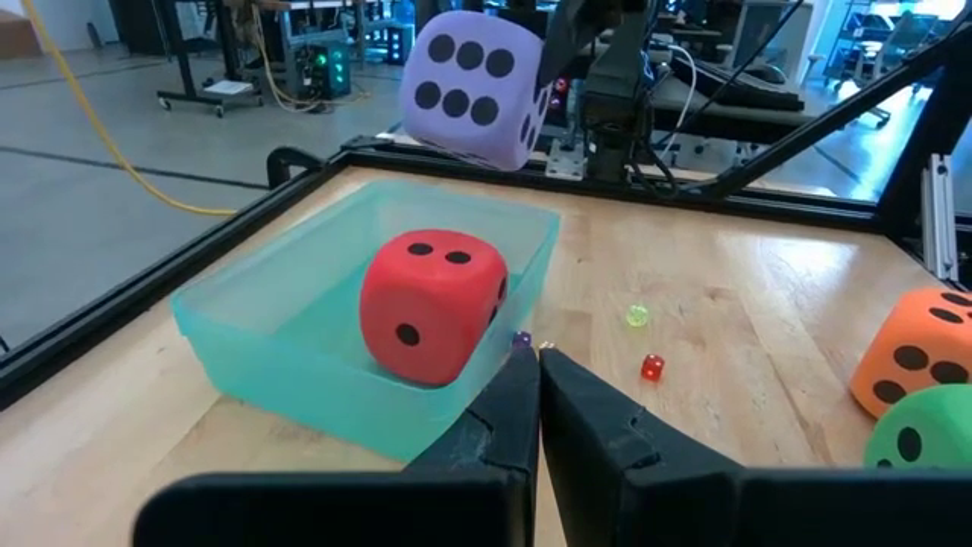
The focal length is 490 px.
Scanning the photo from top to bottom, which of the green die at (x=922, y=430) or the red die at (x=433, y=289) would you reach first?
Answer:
the red die
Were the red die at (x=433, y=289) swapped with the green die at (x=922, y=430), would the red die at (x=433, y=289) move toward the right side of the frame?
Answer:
yes
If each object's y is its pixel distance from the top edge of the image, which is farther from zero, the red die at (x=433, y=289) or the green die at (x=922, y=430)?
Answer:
the green die
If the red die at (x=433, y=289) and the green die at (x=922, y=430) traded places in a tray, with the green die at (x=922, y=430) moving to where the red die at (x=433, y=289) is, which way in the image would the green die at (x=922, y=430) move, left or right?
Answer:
left
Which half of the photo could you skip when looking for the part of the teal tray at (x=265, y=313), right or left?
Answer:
right
